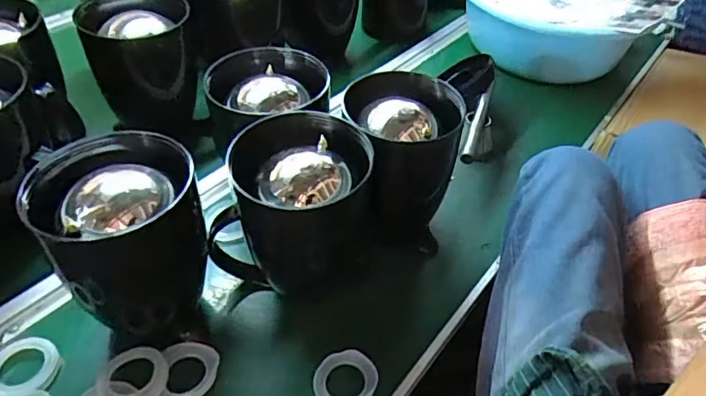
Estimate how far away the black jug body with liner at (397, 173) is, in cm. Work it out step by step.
Edges: (421, 73), (423, 252)
Actual size ≈ 21.0 cm
Size in the image = √((423 - 421)² + (252 - 73)²) = 179 px
Focal length ≈ 530 px
Distance from the camera = focal length · actual size / size in the image = 530 · 21.0 / 179 = 62.2 cm
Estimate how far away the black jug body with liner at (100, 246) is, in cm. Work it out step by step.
Edges: (132, 130), (134, 336)
Actual size ≈ 19.6 cm
Size in the image = √((134 - 132)² + (336 - 130)²) = 206 px
Distance from the camera = focal length · actual size / size in the image = 530 · 19.6 / 206 = 50.4 cm
